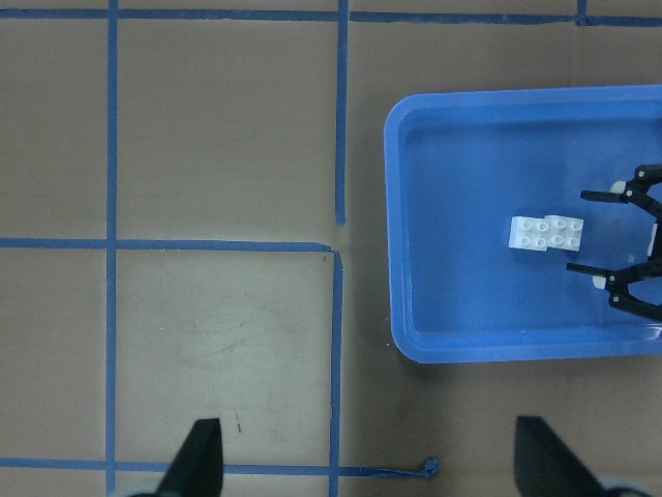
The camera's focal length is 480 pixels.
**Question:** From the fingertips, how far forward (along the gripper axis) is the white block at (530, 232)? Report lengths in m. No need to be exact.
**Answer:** 0.33 m

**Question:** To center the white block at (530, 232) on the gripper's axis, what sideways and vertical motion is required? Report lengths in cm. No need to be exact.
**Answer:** Right by 18 cm; up by 4 cm

